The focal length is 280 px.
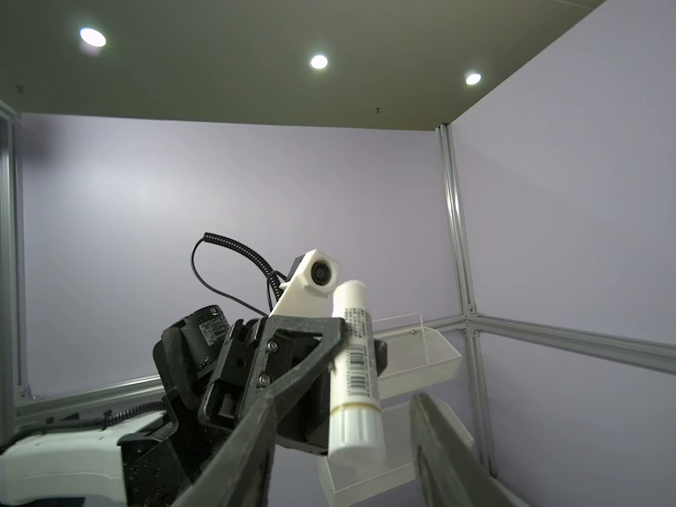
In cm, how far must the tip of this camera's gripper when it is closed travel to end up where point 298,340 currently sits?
11.0

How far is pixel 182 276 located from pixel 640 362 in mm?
875

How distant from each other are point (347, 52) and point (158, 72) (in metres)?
1.23

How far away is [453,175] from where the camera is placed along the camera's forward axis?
84.8cm

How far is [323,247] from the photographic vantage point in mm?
744

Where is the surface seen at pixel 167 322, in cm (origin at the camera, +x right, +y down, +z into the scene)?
(-37.5, 14.0, 62.9)

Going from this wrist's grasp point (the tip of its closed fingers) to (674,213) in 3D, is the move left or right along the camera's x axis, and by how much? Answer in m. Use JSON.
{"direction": "right", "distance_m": 0.500}

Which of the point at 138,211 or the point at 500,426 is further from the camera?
the point at 500,426

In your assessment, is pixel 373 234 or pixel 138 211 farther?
pixel 373 234

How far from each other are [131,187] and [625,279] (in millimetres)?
980

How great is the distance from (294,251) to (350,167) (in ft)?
0.89

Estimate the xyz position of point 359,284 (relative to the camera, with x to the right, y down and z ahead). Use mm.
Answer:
(15, 19, 192)

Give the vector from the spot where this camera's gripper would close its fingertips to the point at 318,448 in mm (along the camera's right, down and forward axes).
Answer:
(-14, 73, 96)

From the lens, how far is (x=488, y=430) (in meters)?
0.82

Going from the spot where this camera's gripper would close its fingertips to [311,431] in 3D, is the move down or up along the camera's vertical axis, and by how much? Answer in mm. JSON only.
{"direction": "down", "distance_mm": 60}

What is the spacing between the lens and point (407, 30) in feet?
5.91

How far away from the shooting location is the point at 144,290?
62.1 centimetres

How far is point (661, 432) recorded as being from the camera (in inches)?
18.29

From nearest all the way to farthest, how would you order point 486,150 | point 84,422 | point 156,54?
point 84,422 < point 486,150 < point 156,54

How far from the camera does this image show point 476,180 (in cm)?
77.4

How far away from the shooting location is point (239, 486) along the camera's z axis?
69 millimetres

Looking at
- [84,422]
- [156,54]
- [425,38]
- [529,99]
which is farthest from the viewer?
[425,38]

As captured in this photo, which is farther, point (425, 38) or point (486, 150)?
point (425, 38)

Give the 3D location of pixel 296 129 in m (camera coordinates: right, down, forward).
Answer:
(-0.111, -0.309, 0.754)

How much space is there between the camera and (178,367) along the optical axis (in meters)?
0.25

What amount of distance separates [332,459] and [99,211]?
72.2 centimetres

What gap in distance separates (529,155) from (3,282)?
1.09 m
